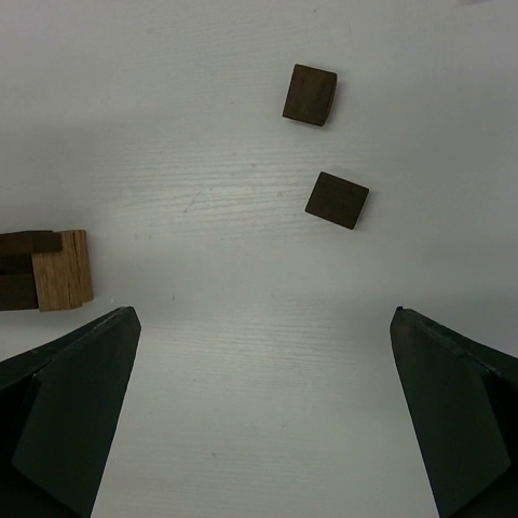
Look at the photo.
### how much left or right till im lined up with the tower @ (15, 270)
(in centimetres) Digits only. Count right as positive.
-19.4

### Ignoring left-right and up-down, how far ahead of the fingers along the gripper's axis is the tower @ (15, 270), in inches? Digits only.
4.9

